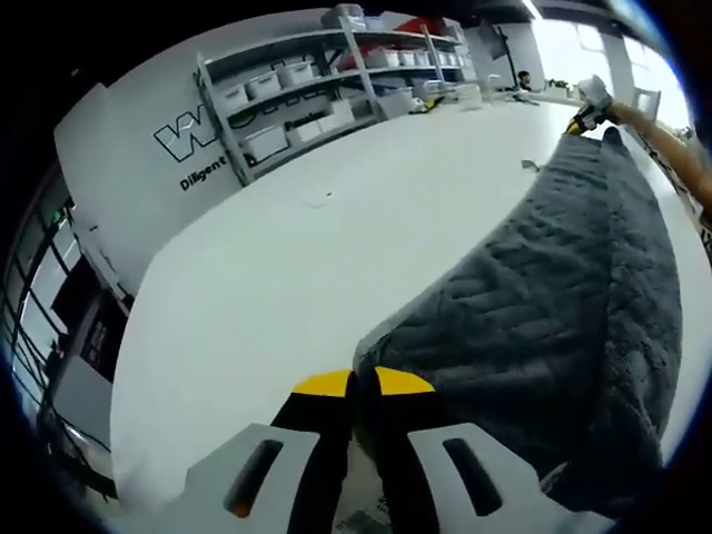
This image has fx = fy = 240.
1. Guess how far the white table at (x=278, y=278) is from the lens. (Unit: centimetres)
Around 22.9 centimetres.
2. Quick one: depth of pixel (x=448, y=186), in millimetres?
Around 269 millimetres.
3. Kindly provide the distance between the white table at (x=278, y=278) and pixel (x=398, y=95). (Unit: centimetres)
Around 275.3 centimetres.
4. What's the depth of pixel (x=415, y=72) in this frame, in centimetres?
Around 278.2 centimetres.
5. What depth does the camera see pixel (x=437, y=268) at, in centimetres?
Around 16.9 centimetres.
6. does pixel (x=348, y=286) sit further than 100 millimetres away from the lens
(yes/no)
Yes.
